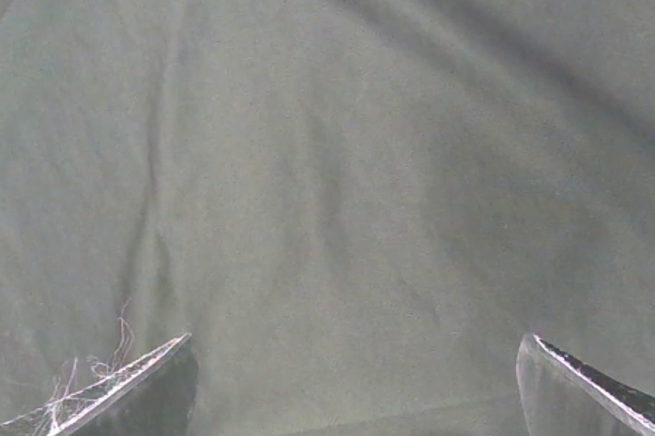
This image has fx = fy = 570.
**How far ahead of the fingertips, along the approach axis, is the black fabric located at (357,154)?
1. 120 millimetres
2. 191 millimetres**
1

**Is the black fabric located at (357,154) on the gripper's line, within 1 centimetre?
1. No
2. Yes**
1

